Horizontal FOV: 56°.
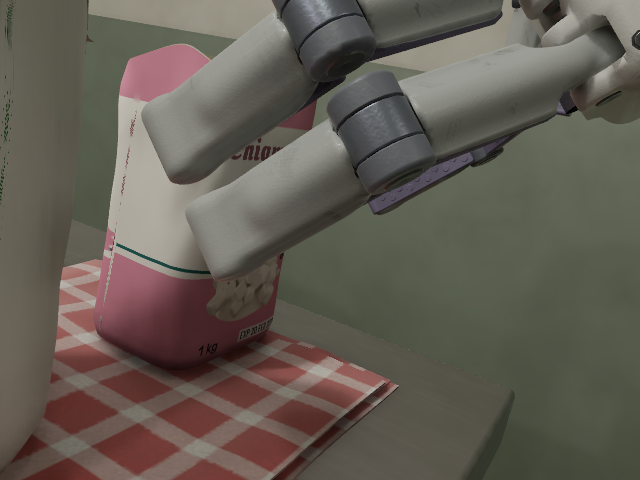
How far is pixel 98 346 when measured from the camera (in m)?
0.30

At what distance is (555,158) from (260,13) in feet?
2.36

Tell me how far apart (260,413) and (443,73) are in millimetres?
187

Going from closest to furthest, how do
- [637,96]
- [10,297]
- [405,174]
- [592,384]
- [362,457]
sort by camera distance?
1. [405,174]
2. [637,96]
3. [10,297]
4. [362,457]
5. [592,384]

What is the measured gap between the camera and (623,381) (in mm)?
1068

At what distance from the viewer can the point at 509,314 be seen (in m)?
1.15

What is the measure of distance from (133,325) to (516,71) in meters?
0.22

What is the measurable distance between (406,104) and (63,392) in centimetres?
20.3

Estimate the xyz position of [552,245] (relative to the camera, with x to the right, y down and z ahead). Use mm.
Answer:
(428, 10, 1105)

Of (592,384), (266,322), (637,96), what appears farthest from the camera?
(592,384)

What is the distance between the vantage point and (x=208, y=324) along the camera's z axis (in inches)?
11.36

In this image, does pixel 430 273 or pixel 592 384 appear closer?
pixel 592 384

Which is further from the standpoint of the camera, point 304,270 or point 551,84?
point 304,270

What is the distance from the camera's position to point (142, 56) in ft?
0.89

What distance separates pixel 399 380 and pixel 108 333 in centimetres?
16.1

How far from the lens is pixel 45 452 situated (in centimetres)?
21.0

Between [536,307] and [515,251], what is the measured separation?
11.1cm

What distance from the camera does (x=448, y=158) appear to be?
0.12 m

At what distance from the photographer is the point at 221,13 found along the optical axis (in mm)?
1404

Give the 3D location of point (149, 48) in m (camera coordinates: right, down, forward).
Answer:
(-0.429, -0.481, 1.509)

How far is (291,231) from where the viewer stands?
12.7cm

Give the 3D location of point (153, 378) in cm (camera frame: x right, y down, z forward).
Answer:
(-7.7, 6.4, 27.8)

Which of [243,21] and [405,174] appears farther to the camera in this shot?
[243,21]
